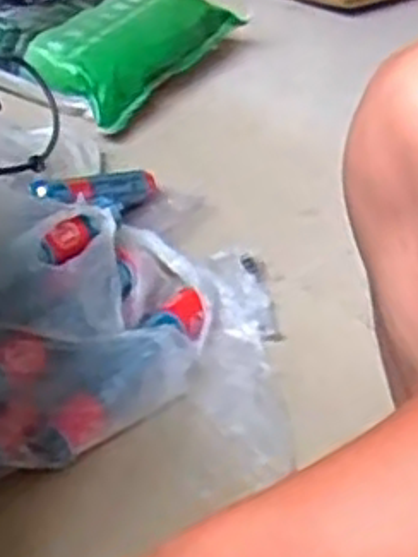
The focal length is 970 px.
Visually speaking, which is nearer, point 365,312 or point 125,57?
point 365,312

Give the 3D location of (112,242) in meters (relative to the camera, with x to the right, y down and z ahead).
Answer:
(-0.099, -0.037, 0.985)

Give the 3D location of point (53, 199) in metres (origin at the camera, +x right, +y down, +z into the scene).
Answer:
(-0.163, -0.082, 1.006)

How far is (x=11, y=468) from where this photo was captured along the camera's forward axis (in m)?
0.87

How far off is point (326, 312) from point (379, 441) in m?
0.74

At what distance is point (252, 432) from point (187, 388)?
0.08m

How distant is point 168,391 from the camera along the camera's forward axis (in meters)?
0.96

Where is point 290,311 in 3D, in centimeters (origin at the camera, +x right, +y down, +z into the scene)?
(9.5, 3.7, 114.7)

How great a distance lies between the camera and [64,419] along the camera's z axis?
2.925 ft

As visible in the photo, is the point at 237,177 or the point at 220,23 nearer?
the point at 237,177

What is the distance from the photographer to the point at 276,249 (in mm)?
1212

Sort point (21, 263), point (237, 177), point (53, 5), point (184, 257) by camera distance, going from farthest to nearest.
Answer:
1. point (53, 5)
2. point (237, 177)
3. point (184, 257)
4. point (21, 263)

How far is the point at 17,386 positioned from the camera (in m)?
0.88

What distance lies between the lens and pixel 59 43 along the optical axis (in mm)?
1398

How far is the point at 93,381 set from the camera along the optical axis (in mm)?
913

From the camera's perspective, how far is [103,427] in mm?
905

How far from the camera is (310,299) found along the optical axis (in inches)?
46.55

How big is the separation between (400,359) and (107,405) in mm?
407

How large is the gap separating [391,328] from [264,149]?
3.039 ft

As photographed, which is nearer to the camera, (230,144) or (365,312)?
(365,312)

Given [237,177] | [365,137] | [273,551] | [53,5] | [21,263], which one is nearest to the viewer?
[273,551]

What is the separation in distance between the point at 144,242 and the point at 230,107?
55.8 cm

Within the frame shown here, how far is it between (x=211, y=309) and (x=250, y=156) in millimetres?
417
